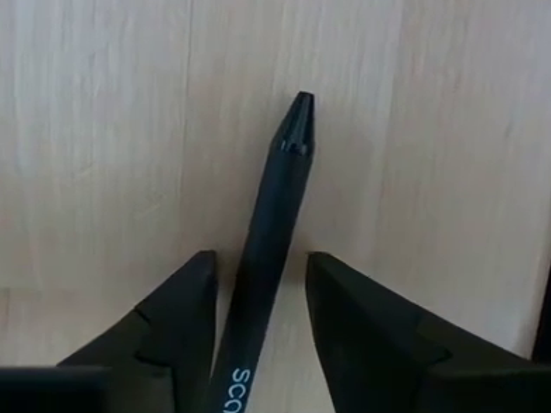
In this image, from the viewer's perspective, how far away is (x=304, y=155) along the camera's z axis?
0.329 feet

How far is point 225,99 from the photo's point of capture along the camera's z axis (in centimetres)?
9.8

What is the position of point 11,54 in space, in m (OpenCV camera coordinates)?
(-0.056, -0.032, 0.089)

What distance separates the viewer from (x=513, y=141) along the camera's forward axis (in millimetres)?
111

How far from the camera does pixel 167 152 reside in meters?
0.099

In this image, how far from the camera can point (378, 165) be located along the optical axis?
10.7cm

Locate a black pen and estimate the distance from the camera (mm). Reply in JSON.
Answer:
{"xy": [270, 221], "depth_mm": 102}

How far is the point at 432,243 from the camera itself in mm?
114

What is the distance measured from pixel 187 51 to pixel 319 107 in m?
0.031

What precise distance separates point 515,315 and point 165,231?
0.089 m

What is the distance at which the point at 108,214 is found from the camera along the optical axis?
0.099 metres

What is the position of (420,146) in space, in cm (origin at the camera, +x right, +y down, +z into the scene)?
(3.2, -1.4, 10.8)

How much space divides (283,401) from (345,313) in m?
0.046

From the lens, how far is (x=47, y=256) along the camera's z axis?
3.89 inches
